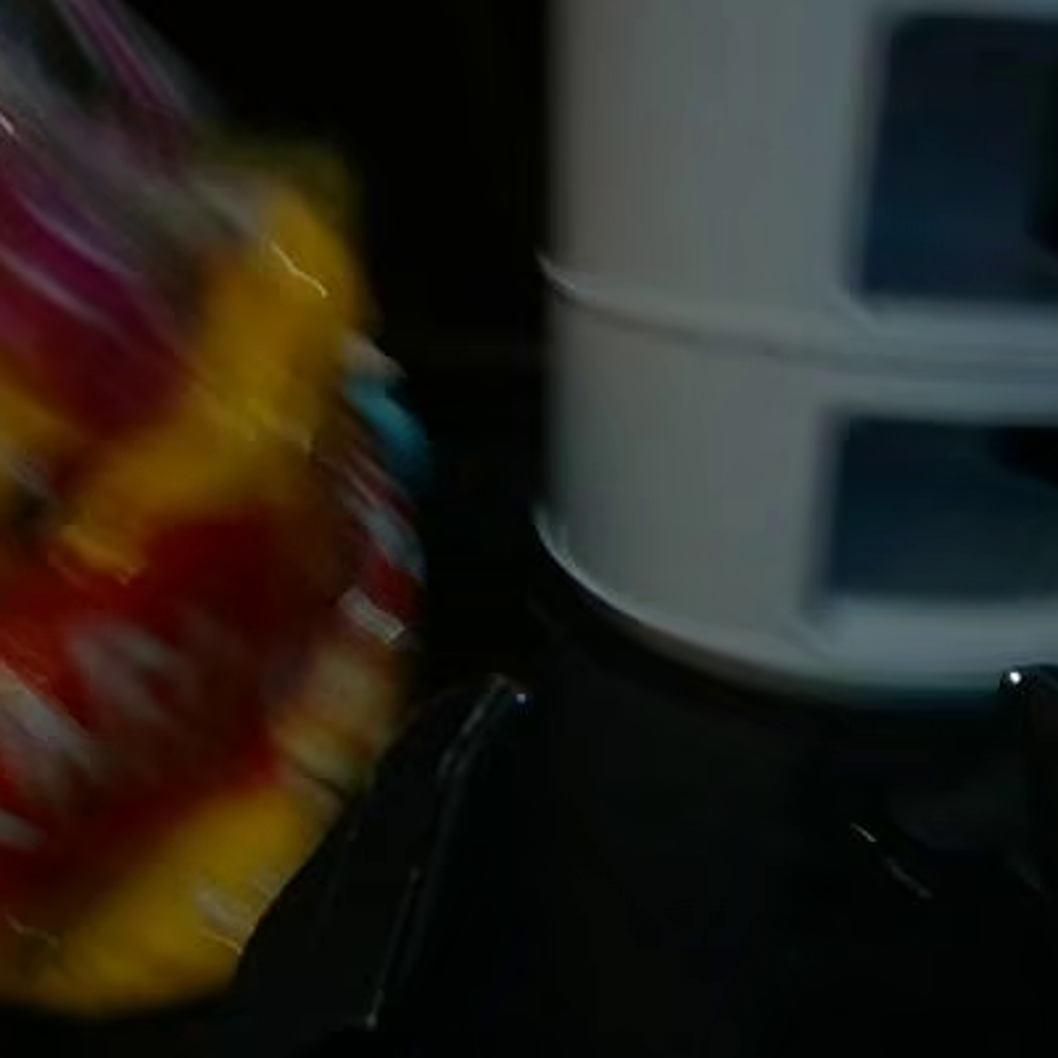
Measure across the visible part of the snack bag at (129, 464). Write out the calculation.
Physical span ≈ 19.7 cm
Edges: (129, 19), (129, 1009)
Span in pixels = 1009 − 19 = 990 px
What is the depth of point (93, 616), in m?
0.192
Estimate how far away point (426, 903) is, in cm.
7.2
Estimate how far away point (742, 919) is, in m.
0.273
